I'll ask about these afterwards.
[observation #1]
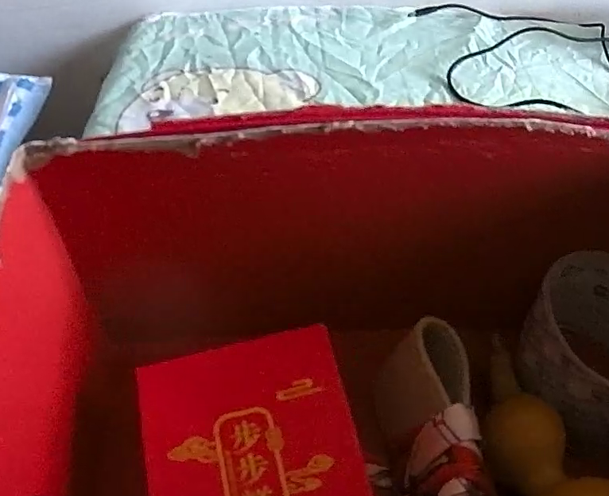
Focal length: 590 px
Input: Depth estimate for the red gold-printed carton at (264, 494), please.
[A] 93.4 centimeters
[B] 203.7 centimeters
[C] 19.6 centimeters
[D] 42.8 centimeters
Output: C
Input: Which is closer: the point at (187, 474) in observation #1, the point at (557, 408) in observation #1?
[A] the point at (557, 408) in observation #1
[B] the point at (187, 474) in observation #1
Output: B
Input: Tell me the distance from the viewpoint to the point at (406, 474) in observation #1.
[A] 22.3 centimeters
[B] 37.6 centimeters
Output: A
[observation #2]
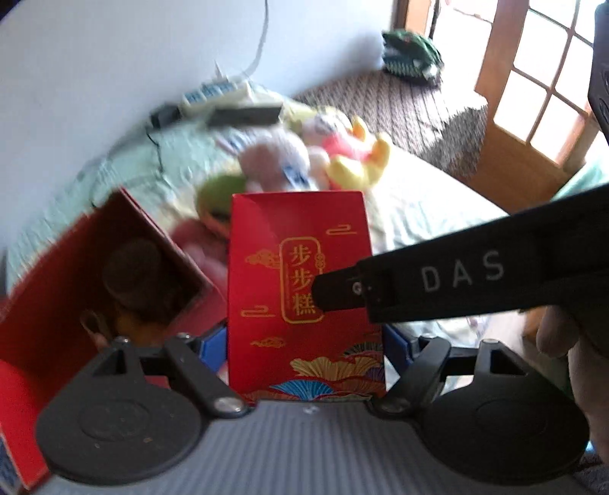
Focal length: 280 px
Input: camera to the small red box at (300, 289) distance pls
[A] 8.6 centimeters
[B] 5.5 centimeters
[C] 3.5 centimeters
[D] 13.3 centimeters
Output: D
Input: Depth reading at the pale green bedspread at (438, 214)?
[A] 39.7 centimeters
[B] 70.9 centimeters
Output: A
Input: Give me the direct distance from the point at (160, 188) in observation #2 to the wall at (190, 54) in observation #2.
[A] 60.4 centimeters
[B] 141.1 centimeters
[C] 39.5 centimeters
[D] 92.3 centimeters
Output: C
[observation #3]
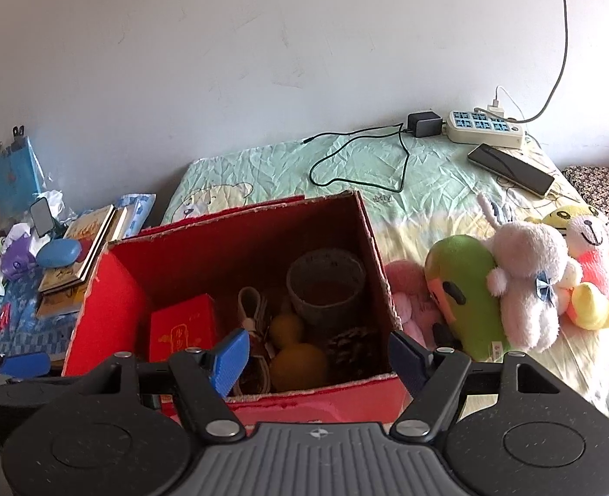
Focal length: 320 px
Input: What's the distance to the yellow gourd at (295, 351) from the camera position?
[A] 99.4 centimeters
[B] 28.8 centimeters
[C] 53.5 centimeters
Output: B
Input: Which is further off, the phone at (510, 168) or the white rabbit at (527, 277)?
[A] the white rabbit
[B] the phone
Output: B
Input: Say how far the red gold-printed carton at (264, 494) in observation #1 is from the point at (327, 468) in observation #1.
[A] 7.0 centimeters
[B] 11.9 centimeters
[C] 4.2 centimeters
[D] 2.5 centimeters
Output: D
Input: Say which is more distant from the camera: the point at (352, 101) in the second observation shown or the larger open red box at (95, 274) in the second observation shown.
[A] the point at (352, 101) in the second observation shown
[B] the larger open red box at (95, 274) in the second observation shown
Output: A
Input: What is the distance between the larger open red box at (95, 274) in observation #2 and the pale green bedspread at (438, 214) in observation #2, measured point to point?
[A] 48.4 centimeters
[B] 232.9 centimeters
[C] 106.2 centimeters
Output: A
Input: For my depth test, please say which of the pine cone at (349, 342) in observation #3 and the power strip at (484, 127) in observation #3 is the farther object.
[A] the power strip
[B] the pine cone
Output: A
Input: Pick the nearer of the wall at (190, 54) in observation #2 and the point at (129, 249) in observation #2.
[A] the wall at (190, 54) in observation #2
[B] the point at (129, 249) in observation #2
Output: B
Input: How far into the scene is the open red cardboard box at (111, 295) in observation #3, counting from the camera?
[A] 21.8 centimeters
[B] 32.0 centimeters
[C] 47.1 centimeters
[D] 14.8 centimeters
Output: B
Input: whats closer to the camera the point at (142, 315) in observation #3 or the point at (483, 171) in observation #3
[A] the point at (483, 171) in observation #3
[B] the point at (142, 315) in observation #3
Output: B
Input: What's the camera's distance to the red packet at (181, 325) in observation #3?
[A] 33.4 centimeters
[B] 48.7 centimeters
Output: A
